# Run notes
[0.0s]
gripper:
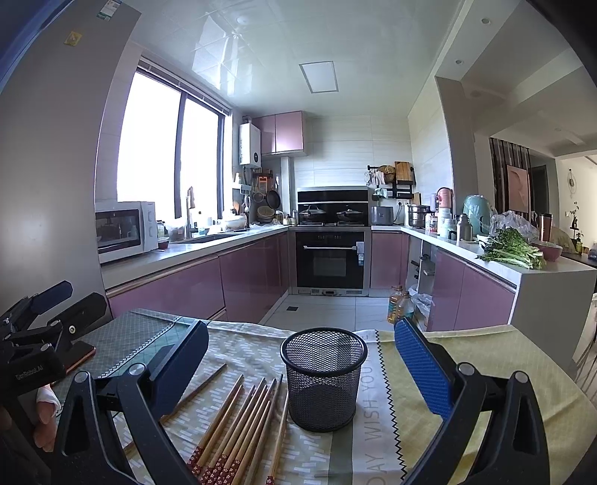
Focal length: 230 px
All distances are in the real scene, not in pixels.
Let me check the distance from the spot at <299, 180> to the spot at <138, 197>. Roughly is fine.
The 3D distance between the spot at <299, 180> and the spot at <138, 197> comes to 2.0 m.

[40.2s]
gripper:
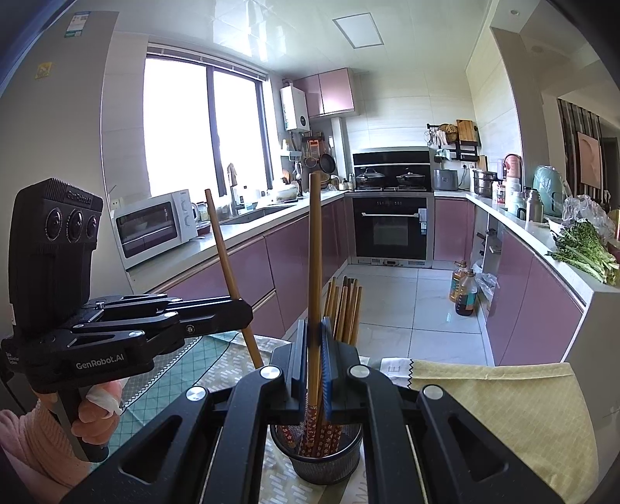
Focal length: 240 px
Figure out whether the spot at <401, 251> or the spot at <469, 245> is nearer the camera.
When the spot at <469, 245> and the spot at <401, 251> are compared by distance to the camera, the closer is the spot at <469, 245>.

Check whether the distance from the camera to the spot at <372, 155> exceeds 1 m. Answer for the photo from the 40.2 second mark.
Yes

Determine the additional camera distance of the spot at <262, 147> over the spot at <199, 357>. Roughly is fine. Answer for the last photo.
The camera's distance to the spot at <262, 147> is greater than its distance to the spot at <199, 357> by 1.8 m.

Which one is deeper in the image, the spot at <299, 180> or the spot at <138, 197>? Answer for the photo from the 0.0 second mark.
Of the spot at <138, 197> and the spot at <299, 180>, the more remote from the camera is the spot at <299, 180>.

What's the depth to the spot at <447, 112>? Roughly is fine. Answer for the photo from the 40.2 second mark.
The spot at <447, 112> sits 1.9 m from the camera.

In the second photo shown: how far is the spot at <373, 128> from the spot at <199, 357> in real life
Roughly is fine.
In the real scene, the spot at <199, 357> and the spot at <373, 128> are separated by 2.8 m, point to point.

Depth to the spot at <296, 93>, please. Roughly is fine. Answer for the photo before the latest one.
The distance from the camera to the spot at <296, 93> comes out to 2.0 m.

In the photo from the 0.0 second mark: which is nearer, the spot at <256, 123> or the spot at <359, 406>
Looking at the spot at <256, 123> and the spot at <359, 406>, the camera sits closer to the spot at <359, 406>.

